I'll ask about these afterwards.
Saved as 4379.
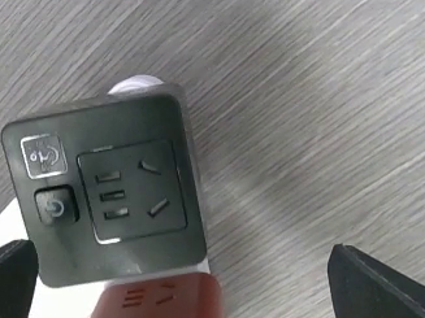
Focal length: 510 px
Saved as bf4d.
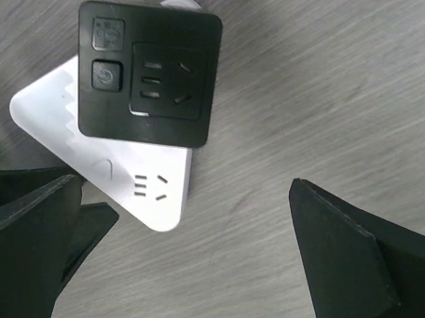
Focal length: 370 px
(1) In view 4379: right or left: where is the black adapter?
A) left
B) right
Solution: A) left
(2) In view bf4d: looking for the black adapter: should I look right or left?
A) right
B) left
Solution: B) left
